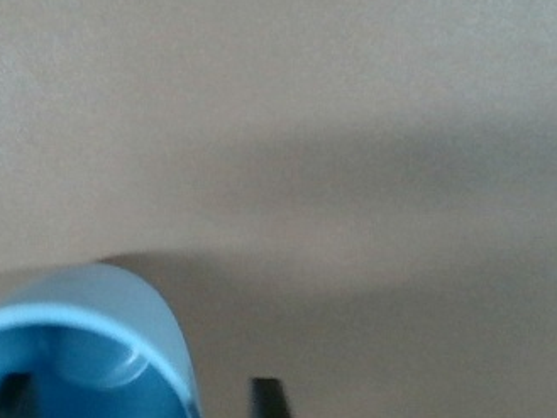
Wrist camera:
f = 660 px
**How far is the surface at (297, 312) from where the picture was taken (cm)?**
Roughly 26.5 cm from the viewpoint.

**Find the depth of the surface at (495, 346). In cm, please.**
It's about 28.0 cm away.

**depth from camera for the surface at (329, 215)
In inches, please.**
Somewhere near 10.3 in.

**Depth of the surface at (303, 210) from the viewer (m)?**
Looks like 0.260 m.

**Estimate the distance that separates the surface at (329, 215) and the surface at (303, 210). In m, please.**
Around 0.010 m.

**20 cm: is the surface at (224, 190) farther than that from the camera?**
Yes

